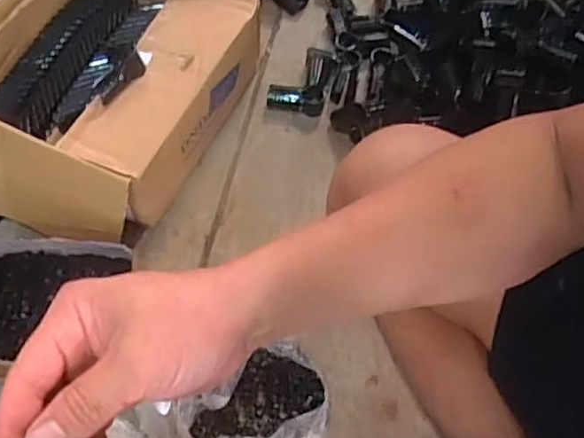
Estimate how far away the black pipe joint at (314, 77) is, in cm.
93.8
